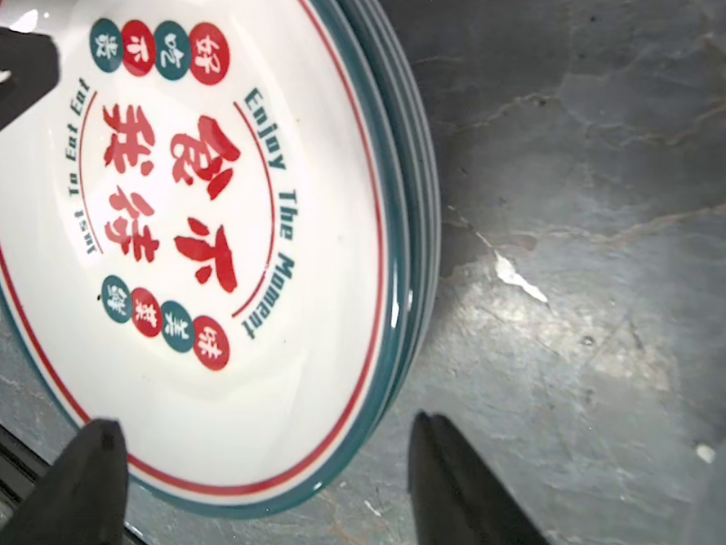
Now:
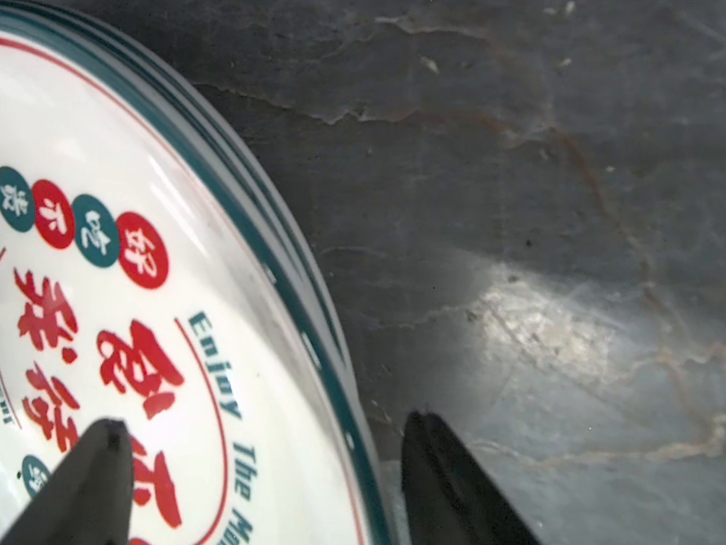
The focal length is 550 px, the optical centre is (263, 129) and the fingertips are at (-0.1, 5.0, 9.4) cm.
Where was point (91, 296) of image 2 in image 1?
[166, 108]
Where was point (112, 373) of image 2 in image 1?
[182, 170]
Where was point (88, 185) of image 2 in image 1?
[169, 11]
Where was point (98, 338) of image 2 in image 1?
[171, 143]
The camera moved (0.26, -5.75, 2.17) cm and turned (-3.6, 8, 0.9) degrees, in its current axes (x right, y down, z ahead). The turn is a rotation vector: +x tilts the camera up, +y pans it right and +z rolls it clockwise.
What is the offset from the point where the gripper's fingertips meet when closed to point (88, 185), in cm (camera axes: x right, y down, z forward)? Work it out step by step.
In image 1: (169, 11)
Lens distortion: small
Corrected for the turn = (169, 11) rotated by (3.6, -8, -0.9) degrees = (83, -28)
Disparity in y = -28 - 185 = -213 px
Pixels from centre = -28 - 129 = -157 px
Depth = (focal length * move down - pixels from centre * move ahead) / disparity = (550 * (-5.75) - (-157) * 2.17) / (-213) = (-3162.5 - (-340.69)) / (-213) = -2821.81 / (-213) = 13.2 cm
Right of the camera = (x - centre x) * depth / focal length = (88 - 263) * 13.2 / 550 = -4.2 cm
Down from the camera = (y - centre y) * depth / focal length = (185 - 129) * 13.2 / 550 = 1.3 cm
Offset = (right, down, depth) - fingertips = (-4.2, 1.3, 13.2) - (-0.1, 5.0, 9.4) = (-4.1, -3.7, 3.8) cm
Between the fingers? no
